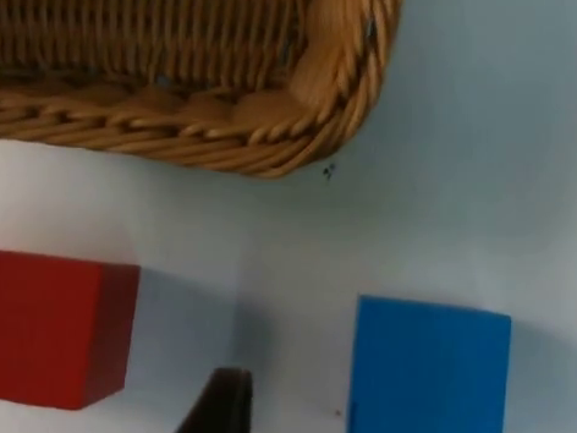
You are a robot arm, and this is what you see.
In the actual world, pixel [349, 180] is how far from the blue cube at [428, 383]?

approximately 9.0 cm

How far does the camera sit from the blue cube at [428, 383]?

approximately 23.6 cm

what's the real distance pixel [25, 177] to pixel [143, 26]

approximately 7.8 cm

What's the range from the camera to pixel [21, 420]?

approximately 29.4 cm

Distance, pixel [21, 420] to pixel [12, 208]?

approximately 8.4 cm

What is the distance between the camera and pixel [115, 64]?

approximately 29.1 cm

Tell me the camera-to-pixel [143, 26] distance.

approximately 29.1 cm

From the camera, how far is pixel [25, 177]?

approximately 30.2 cm

